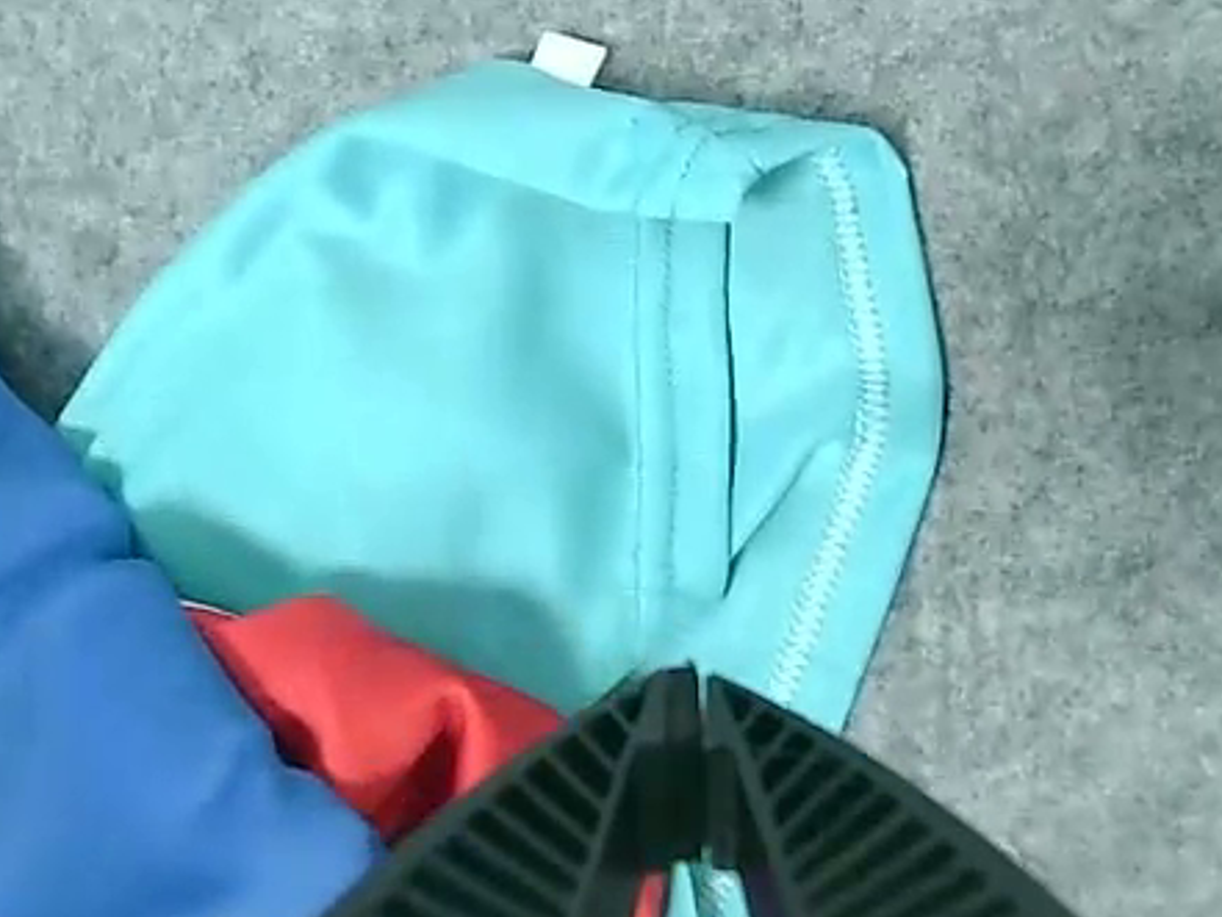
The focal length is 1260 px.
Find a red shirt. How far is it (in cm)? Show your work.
Position in the image: (381, 707)
Opposite edges: (319, 778), (390, 636)
Size in pixels = √((390 - 319)² + (778 - 636)²) = 159 px
True size ≈ 2.3 cm
Depth = focal length × true size / size in pixels = 1260 × 2.3 / 159 = 18.2 cm
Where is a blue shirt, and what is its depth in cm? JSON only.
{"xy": [34, 790], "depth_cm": 19.3}
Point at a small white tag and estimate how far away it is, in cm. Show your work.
Position in the image: (569, 54)
Opposite edges: (534, 47), (600, 68)
Size in pixels = √((600 - 534)² + (68 - 47)²) = 69 px
True size ≈ 1.2 cm
Depth = focal length × true size / size in pixels = 1260 × 1.2 / 69 = 21.9 cm
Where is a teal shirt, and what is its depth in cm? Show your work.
Position in the image: (530, 378)
Opposite edges: (132, 311), (936, 460)
Size in pixels = √((936 - 132)² + (460 - 311)²) = 818 px
True size ≈ 14.4 cm
Depth = focal length × true size / size in pixels = 1260 × 14.4 / 818 = 22.2 cm
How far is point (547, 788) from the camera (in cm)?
11.3
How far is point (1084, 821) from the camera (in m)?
0.22
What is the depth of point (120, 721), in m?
0.19
